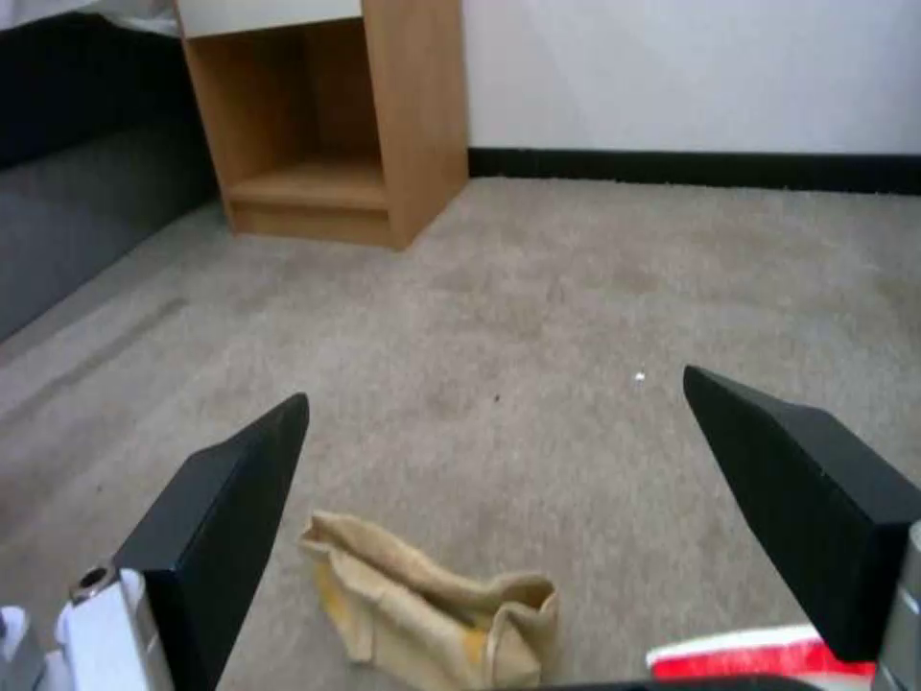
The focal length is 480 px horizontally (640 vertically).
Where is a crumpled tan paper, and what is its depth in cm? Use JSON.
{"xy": [432, 615], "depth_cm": 29.0}
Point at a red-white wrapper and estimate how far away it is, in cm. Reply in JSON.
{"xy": [759, 653], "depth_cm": 27.9}
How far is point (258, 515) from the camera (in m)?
0.10
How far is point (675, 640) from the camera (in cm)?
31.2
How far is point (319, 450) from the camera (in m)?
0.48
